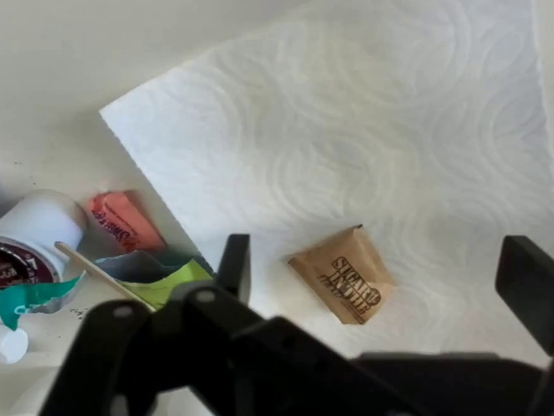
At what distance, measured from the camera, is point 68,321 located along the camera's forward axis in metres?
0.334

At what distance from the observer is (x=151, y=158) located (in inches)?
8.58

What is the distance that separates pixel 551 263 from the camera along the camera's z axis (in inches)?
5.23

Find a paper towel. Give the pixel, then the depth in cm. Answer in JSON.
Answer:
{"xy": [351, 136], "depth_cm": 21.4}

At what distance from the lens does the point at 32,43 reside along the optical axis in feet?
0.693

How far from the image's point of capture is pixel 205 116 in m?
0.215

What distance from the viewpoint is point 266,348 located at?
0.088m

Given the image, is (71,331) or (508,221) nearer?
(508,221)

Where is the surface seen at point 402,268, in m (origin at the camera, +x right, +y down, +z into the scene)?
(0.071, 0.034, 0.258)

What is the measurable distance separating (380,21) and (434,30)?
0.021m

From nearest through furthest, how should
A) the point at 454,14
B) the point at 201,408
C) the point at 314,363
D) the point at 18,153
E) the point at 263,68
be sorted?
the point at 314,363
the point at 454,14
the point at 263,68
the point at 18,153
the point at 201,408

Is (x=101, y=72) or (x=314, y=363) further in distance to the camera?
(x=101, y=72)

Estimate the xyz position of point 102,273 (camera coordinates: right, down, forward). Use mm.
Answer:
(-93, 35, 248)

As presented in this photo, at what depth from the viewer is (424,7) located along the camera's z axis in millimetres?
177

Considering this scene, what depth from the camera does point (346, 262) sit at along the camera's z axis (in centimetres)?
24.8

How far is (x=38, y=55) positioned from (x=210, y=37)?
8.3cm

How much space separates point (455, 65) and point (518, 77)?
0.087 feet

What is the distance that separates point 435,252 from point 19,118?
0.227 m
